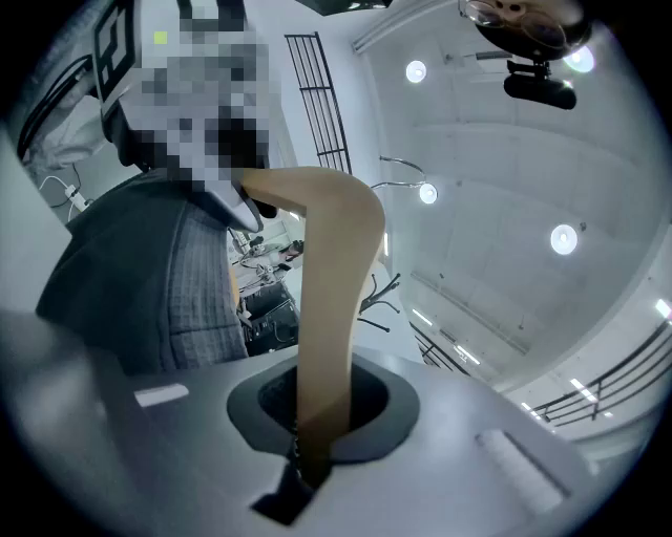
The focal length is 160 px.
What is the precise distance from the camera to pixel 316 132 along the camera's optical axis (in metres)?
3.389

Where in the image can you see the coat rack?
(378, 298)

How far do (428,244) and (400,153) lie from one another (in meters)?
3.048

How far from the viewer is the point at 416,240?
5.147 metres

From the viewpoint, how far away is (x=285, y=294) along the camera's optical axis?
4120 millimetres

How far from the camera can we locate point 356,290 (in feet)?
0.275

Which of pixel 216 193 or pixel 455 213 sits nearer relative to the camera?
pixel 216 193

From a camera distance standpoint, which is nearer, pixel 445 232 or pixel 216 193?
pixel 216 193

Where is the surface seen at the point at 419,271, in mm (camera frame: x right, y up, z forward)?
(3221, -225, 5676)

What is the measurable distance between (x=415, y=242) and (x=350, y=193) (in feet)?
19.318

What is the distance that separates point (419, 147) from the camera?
3520mm

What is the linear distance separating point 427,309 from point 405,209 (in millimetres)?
4274

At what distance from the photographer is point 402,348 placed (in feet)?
8.691

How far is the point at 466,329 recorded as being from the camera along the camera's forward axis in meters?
4.675

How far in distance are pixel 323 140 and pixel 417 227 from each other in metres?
3.882

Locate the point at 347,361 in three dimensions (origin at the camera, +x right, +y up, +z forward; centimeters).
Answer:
(0.6, -4.9, 7.3)

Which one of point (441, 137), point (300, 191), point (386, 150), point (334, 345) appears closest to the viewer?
point (334, 345)

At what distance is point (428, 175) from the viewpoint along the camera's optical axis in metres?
3.794
